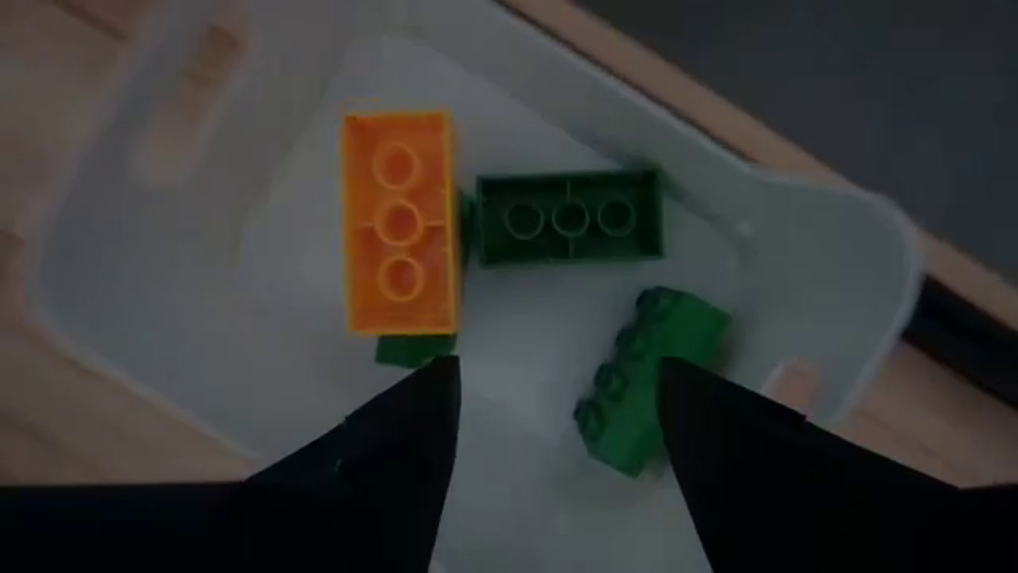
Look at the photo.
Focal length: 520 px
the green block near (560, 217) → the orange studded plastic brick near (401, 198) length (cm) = 6
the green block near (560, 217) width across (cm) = 3
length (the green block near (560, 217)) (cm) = 6
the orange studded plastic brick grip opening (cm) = 3
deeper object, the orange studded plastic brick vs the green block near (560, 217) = green block
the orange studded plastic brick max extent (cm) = 6
